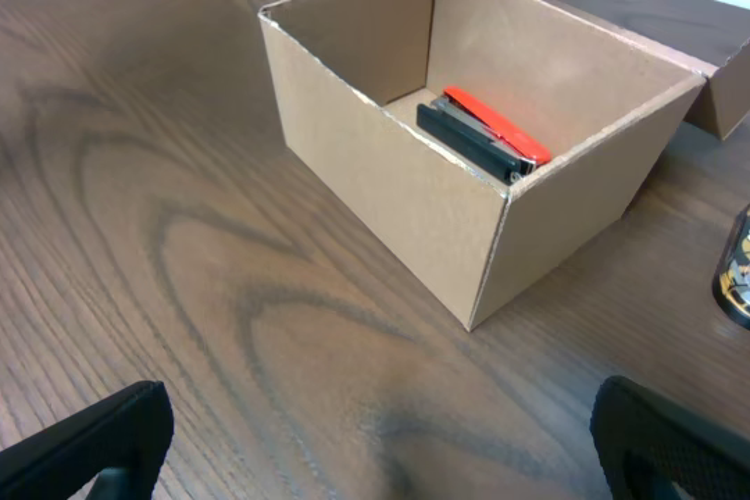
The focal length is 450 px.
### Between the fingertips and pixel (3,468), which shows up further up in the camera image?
The fingertips.

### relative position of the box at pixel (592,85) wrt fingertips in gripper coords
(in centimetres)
12.1 cm right, 5.0 cm up, 19.8 cm forward.

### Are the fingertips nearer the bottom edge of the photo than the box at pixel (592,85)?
Yes.

